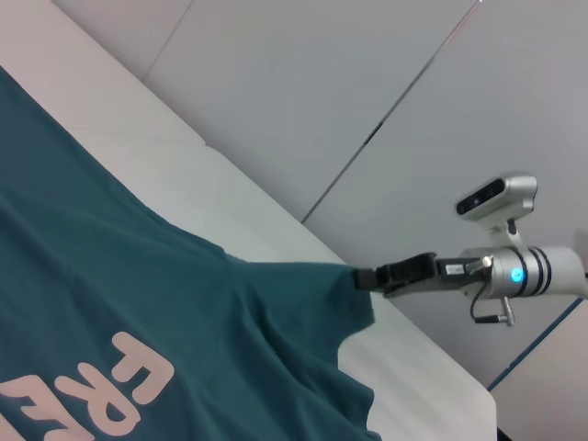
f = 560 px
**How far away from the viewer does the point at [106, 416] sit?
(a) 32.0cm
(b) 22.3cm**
a

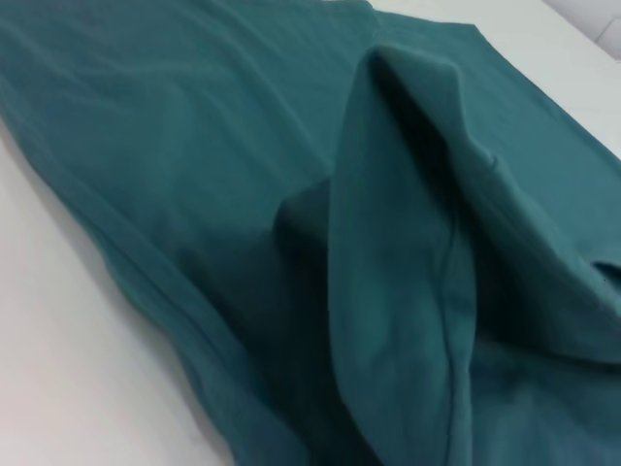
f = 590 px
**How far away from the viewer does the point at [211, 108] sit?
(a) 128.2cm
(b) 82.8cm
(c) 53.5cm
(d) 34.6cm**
d

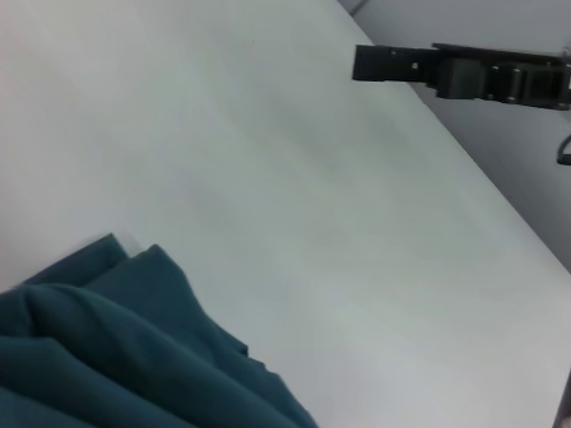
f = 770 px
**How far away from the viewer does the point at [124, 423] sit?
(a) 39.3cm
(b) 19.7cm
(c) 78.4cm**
a

